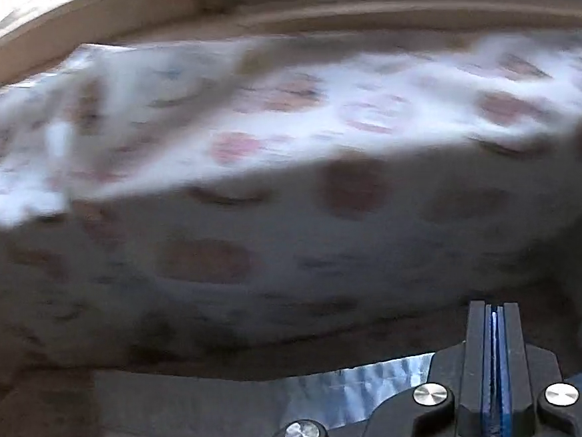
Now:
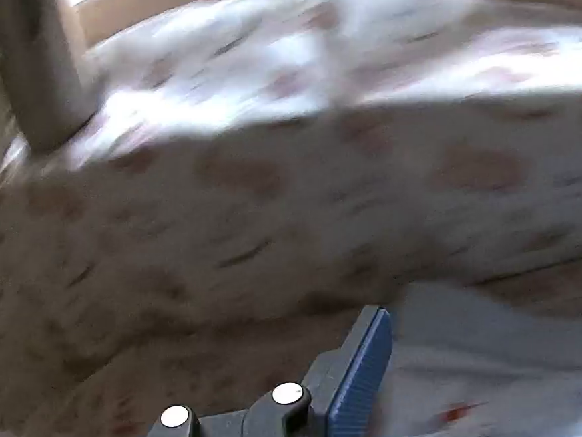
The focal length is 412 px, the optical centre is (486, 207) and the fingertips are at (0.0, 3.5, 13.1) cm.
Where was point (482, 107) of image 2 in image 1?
[198, 193]
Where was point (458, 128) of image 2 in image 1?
[178, 217]
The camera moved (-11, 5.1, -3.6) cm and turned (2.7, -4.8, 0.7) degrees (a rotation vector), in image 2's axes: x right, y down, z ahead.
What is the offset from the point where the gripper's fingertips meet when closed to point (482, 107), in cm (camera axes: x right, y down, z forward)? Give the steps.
Same point in image 1: (198, 193)
Lens distortion: too large to triangulate
Depth by eye ≈ 19.2 cm
Right of the camera = (x - centre x) * depth / focal length = (482 - 486) * 19.2 / 412 = -0.2 cm
Down from the camera = (y - centre y) * depth / focal length = (107 - 207) * 19.2 / 412 = -4.7 cm
From the fingertips = (right, down, depth) - fingertips = (-0.2, -4.7, 19.2) - (0.0, 3.5, 13.1) = (-0.2, -8.2, 6.1) cm
Would the fingertips close on that exact spot? no
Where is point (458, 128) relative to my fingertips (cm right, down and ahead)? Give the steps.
Same point in image 1: (178, 217)
Lens distortion: too large to triangulate
Depth by eye ≈ 19.6 cm
Right of the camera = (x - centre x) * depth / focal length = (458 - 486) * 19.6 / 412 = -1.3 cm
Down from the camera = (y - centre y) * depth / focal length = (128 - 207) * 19.6 / 412 = -3.8 cm
From the fingertips = (right, down, depth) - fingertips = (-1.3, -3.8, 19.6) - (0.0, 3.5, 13.1) = (-1.3, -7.3, 6.5) cm
Would the fingertips close on that exact spot? no
